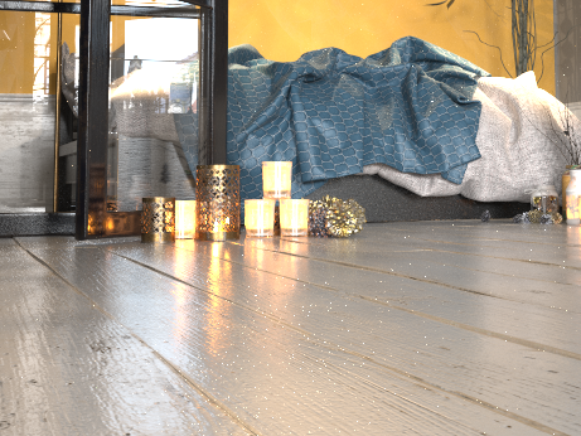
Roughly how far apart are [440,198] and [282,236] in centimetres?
120

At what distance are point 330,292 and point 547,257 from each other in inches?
27.4

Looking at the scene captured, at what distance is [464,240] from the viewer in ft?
9.01

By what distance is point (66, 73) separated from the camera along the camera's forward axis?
3.15m

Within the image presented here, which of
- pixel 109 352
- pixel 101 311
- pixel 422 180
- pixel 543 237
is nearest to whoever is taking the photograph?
pixel 109 352

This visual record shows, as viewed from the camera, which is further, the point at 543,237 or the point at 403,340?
the point at 543,237

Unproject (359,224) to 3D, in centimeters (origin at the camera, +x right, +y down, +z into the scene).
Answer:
(18, 2, 297)

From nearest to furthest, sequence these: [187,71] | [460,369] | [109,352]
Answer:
[460,369]
[109,352]
[187,71]

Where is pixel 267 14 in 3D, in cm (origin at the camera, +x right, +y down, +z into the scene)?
(-13, -111, 605)

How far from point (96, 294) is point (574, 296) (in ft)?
2.02

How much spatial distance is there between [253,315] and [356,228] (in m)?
1.73

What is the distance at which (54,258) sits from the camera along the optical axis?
7.29 ft

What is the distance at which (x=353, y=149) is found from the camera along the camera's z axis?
376 centimetres

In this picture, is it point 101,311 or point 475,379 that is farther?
point 101,311

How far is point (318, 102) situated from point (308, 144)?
196mm

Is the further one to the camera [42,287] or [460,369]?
[42,287]

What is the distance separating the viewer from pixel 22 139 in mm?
3125

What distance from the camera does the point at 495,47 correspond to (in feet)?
21.1

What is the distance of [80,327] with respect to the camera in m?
1.14

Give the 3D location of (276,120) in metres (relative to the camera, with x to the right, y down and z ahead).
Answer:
(-0.05, -0.33, 3.76)

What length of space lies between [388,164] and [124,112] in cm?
120

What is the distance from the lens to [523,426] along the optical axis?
0.66m

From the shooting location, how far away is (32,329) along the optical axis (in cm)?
111
